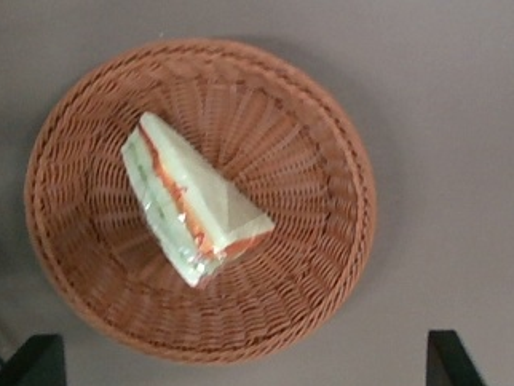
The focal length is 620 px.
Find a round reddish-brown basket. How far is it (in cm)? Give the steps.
Pixel: (256, 117)
Endpoints: (26, 201), (374, 201)
Apparent span = 374 - 26 = 348 px
True span: about 28.9 cm
Distance = focal length * true span / apparent span = 620 * 28.9 / 348 = 51.5 cm
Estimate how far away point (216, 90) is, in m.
0.536
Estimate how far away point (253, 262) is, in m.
0.582
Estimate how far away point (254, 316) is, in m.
0.577
